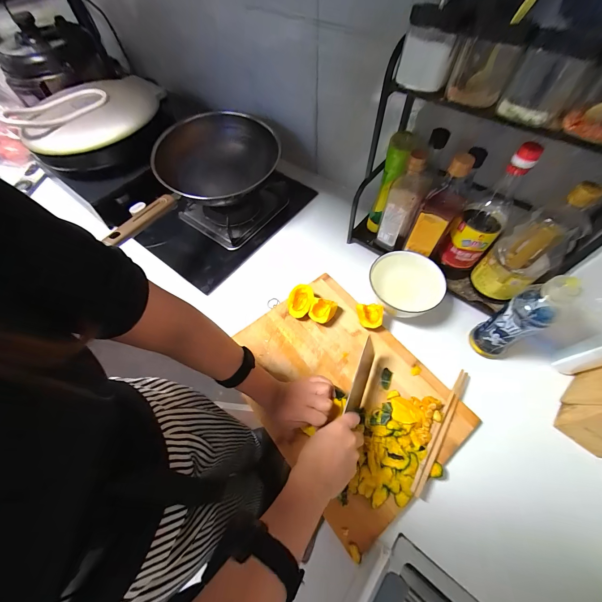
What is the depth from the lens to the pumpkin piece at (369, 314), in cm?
57.8
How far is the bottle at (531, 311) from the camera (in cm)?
47.3
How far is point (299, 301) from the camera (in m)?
0.579
